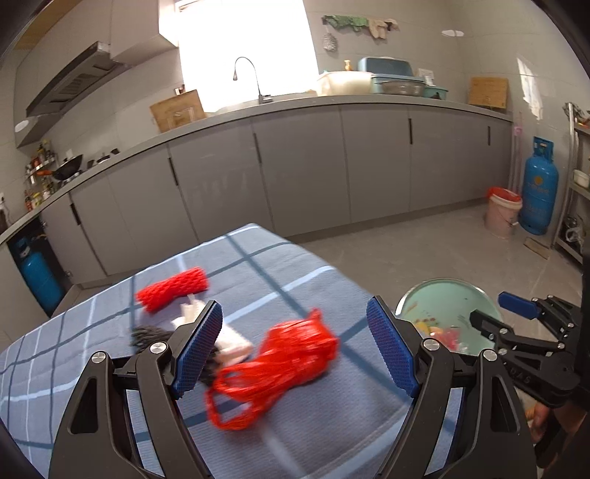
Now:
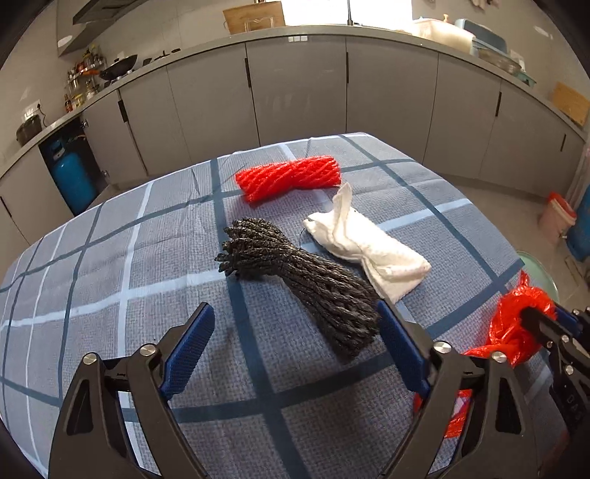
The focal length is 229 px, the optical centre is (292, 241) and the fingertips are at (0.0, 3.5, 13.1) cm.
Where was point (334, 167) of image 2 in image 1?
[199, 276]
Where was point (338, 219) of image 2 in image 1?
[185, 322]
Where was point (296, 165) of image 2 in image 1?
[173, 281]
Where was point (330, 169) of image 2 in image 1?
[196, 278]
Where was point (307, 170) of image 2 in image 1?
[180, 283]
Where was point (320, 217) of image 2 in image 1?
[178, 320]
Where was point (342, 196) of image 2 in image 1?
[184, 306]
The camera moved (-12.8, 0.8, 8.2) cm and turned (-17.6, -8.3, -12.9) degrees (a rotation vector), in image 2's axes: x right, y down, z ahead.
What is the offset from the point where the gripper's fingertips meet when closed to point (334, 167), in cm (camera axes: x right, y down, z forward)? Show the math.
In image 1: (199, 276)
Lens distortion: too large to triangulate
Depth ≈ 23.1 cm
Right of the camera ≈ 4.5 cm
Down from the camera ≈ -7.9 cm
From the fingertips = (right, down, depth) − fingertips = (4.5, -7.9, 23.1) − (0.0, 3.5, 13.1) = (4.5, -11.4, 10.0) cm
Between the fingers? no
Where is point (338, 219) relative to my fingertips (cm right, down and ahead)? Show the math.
In image 1: (185, 322)
Lens distortion: too large to triangulate
Depth ≈ 17.1 cm
Right of the camera = (x − centre x) × depth / focal length = (338 − 292) × 17.1 / 229 = 3.4 cm
Down from the camera = (y − centre y) × depth / focal length = (219 − 241) × 17.1 / 229 = -1.6 cm
From the fingertips = (right, down, depth) − fingertips = (3.4, -1.6, 17.1) − (0.0, 3.5, 13.1) = (3.4, -5.1, 4.0) cm
Between the fingers? no
